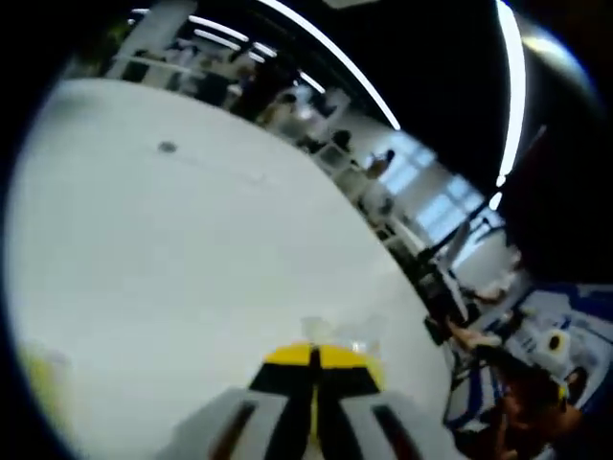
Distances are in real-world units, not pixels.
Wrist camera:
- pixel (313, 105) distance from pixel (438, 399): 3.52 metres
- nearest to cam (pixel (241, 286)|pixel (459, 173)): pixel (241, 286)
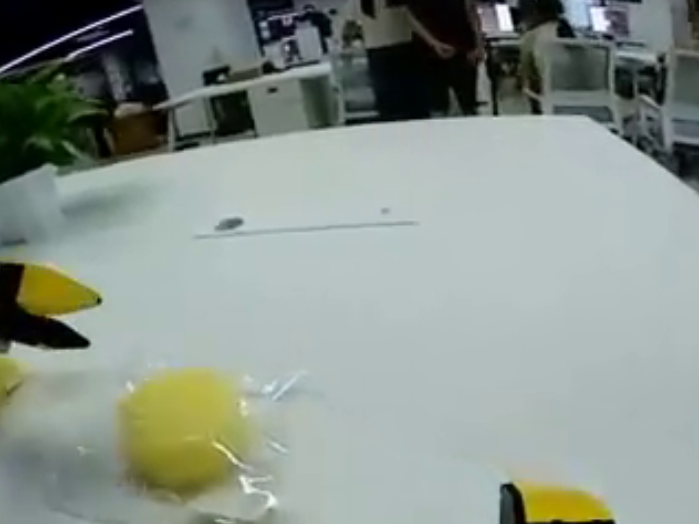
- pixel (536, 133) distance from pixel (29, 458): 0.96 metres
- nearest to cam (pixel (556, 85)|pixel (476, 332)): pixel (476, 332)
